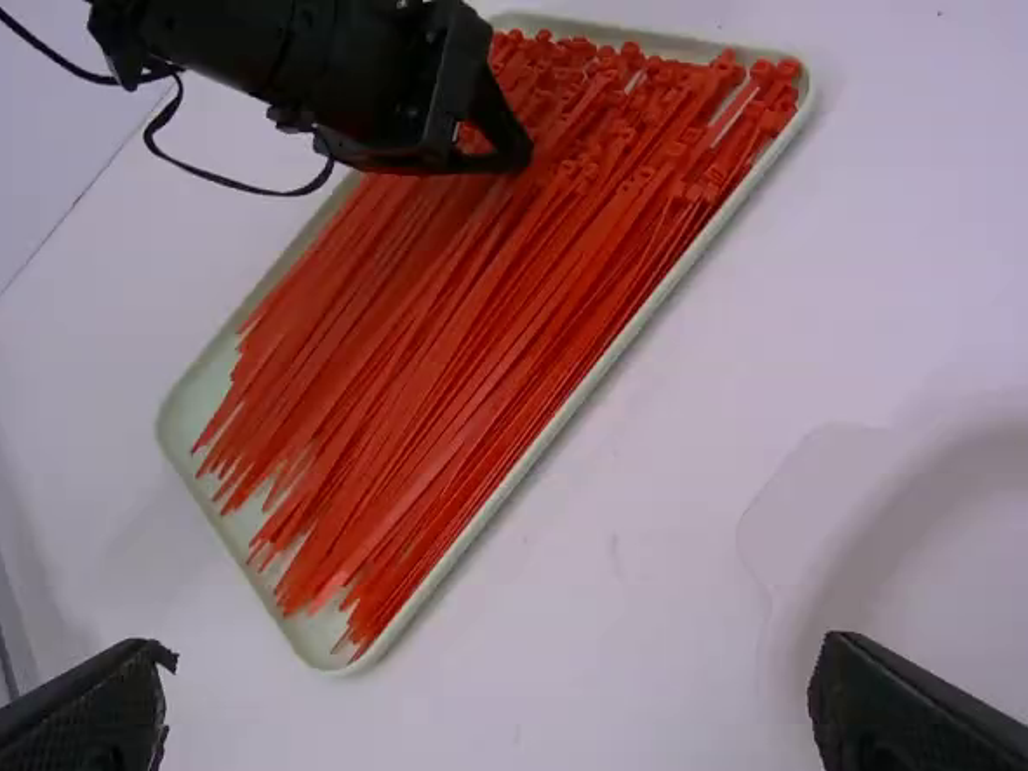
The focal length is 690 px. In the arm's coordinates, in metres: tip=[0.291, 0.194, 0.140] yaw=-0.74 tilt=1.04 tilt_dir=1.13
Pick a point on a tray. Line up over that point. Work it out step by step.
Tray: pixel (190, 404)
Going straight down, the gripper lands at: (734, 753)
Error right in the picture ≈ -0.309 m
Error up in the picture ≈ 0.221 m
Picture right, in the arm's axes = (cos(yaw), sin(yaw)) = (cos(-0.74), sin(-0.74)) = (0.738, -0.674)
Picture up, in the arm's axes = (-sin(yaw), cos(yaw)) = (0.674, 0.738)
Move = error right · picture right + error up · picture up = -0.309 · (0.738, -0.674) + 0.221 · (0.674, 0.738) = (-0.079, 0.371) m
New position = tip + move = (0.291, 0.194) + (-0.079, 0.371) = (0.212, 0.565) m
Distance to move = √((-0.079)² + 0.371²) = 0.379 m
Already lined up (within 0.02 m)? 0.379 ≥ 0.02, so no
